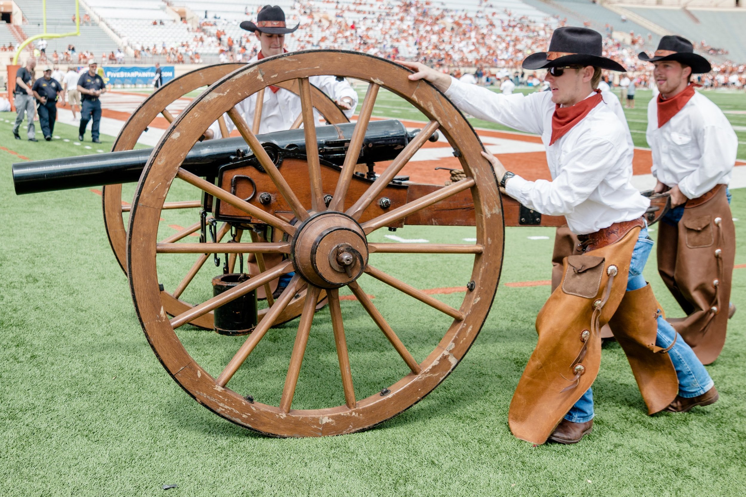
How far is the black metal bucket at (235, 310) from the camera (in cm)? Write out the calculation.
Edges: (234, 273), (234, 335)
Actual size ~ 30.8 cm
Size in pixels = 335 - 273 = 62 px
Focal length ~ 670 px
Depth = focal length * actual size / size in pixels = 670 * 30.8 / 62 = 332.8 cm
